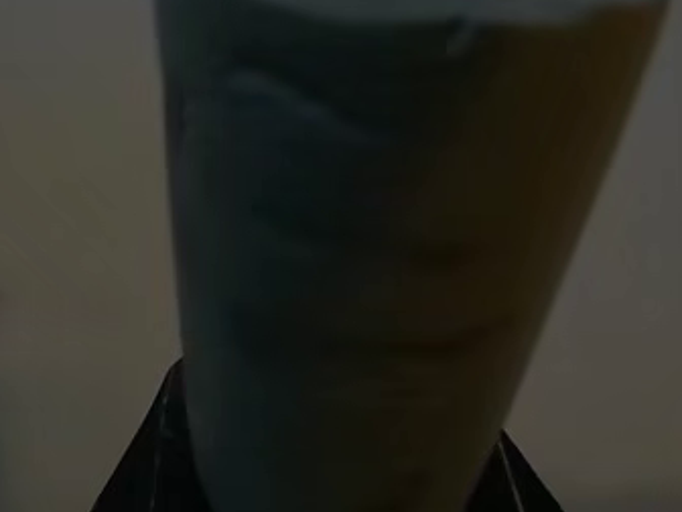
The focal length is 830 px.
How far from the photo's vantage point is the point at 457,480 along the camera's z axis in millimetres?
66

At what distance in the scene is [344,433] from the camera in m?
0.06

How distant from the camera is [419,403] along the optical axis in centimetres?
5.8

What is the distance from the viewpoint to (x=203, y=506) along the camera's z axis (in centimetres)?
6.7

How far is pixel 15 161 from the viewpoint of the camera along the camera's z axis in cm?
25.4

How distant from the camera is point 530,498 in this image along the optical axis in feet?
0.24

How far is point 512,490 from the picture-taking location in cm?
7.4
